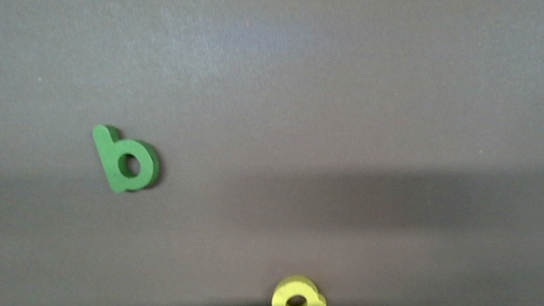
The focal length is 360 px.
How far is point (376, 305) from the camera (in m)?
0.19
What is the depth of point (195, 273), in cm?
19.1
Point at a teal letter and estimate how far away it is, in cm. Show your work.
Pixel: (115, 150)
Edge pixels: (101, 163), (151, 146)
Size in pixels = √((151 - 101)² + (163 - 146)²) = 53 px
True size ≈ 2.5 cm
Depth = focal length × true size / size in pixels = 360 × 2.5 / 53 = 17.0 cm
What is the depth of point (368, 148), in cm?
17.6
